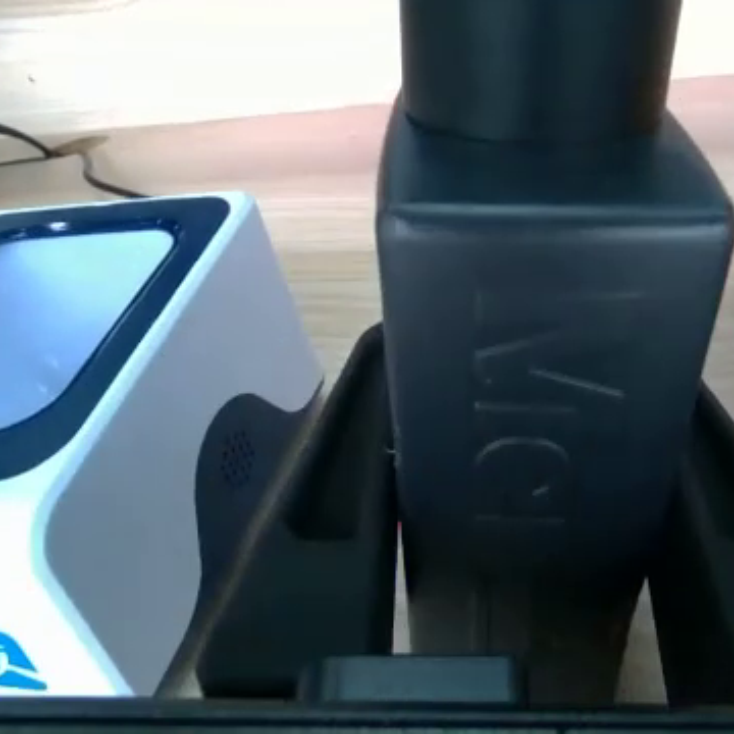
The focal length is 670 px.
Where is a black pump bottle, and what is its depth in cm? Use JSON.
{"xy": [555, 213], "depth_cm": 6.2}
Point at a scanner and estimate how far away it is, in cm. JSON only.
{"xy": [70, 384], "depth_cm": 13.1}
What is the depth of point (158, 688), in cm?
13.2
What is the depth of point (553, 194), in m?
0.063
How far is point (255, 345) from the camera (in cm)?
17.2
